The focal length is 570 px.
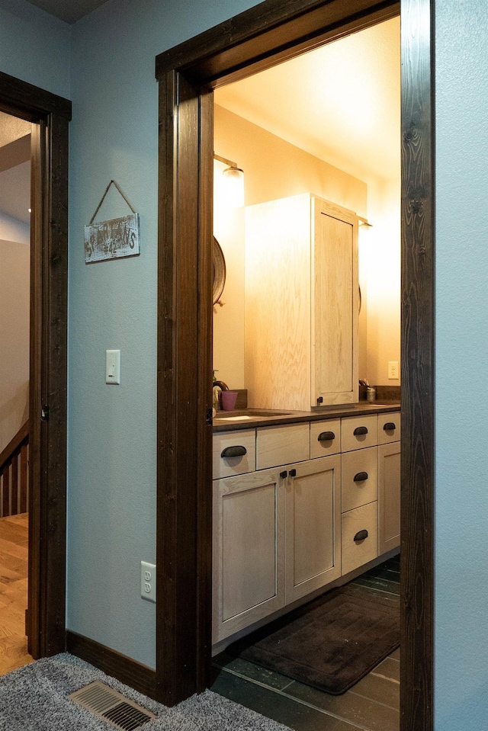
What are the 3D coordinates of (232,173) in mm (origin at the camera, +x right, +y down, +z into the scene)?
(-60, -971, 2902)

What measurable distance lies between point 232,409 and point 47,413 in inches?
40.7

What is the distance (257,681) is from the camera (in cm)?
200

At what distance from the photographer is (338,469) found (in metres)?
2.83

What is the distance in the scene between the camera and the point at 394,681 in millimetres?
1990

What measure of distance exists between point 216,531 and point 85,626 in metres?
0.60

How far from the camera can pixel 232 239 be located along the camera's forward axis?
10.1 feet

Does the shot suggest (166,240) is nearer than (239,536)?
Yes

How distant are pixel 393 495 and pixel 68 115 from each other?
2538mm

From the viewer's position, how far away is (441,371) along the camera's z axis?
1.29 m

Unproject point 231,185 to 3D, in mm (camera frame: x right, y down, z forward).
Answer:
(-64, -921, 2939)

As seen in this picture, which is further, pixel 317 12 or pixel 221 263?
pixel 221 263

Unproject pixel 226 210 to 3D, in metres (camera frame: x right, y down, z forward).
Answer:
(-0.09, -0.82, 3.02)

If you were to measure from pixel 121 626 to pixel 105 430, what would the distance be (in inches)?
27.0

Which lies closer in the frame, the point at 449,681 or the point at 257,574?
the point at 449,681

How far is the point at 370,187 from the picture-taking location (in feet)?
13.9

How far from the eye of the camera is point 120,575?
2.02m

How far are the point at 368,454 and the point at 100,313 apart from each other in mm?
1691

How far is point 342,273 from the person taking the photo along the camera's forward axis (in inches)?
122

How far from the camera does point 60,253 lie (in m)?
2.18

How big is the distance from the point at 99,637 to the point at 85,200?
5.28ft

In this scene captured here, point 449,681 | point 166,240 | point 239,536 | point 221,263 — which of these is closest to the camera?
point 449,681

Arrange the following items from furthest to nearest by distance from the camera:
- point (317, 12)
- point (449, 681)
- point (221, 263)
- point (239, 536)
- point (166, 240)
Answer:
point (221, 263), point (239, 536), point (166, 240), point (317, 12), point (449, 681)
